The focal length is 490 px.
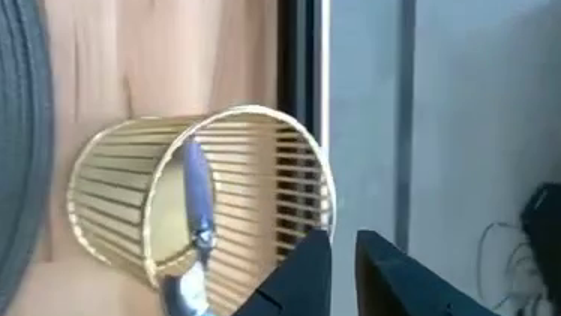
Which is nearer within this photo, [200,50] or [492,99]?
[200,50]

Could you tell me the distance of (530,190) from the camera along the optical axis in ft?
6.844

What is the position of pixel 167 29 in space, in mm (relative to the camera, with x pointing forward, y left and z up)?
(265, 59, 68)

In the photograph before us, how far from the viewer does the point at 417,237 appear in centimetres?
164.1

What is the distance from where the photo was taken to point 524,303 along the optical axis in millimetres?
2058

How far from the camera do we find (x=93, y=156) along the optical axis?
240mm

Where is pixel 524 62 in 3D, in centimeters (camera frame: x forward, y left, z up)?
(203.6, -103.1, 40.6)

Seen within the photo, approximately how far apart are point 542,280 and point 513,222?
379mm

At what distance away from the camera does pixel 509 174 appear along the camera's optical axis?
1.983 meters

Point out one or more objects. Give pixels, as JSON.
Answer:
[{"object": "gold wire cup", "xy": [123, 192]}]

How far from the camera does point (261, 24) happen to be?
0.987 ft

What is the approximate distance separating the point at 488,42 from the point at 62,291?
194.8cm

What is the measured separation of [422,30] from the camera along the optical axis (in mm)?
1646

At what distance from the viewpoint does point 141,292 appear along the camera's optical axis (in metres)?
0.258

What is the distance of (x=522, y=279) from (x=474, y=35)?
106.1cm

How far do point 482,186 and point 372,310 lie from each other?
6.351ft

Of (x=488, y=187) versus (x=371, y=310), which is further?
(x=488, y=187)

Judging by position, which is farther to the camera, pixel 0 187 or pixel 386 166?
pixel 386 166
